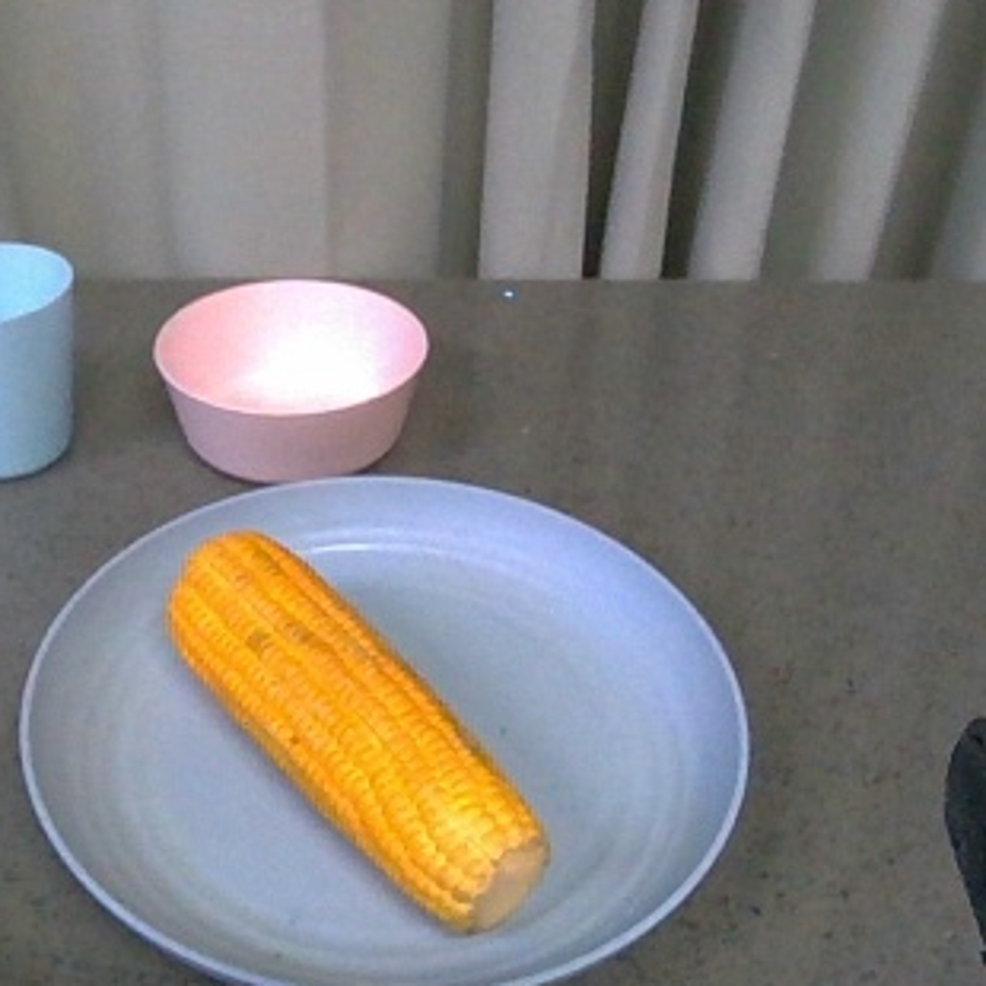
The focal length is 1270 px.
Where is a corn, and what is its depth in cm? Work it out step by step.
Pixel: (310, 682)
Edge pixels: (296, 785), (416, 671)
Size in the image = sqrt((416 - 296)**2 + (785 - 671)**2) = 166 px
Physical size ~ 4.9 cm
Depth = focal length * physical size / size in the image = 1270 * 4.9 / 166 = 37.5 cm
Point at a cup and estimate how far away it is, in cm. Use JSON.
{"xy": [14, 284], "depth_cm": 55.6}
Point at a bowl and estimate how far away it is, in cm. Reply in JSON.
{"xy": [291, 380], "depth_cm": 60.0}
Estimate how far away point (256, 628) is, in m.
0.398
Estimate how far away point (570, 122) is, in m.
0.652
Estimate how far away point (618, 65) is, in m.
0.656
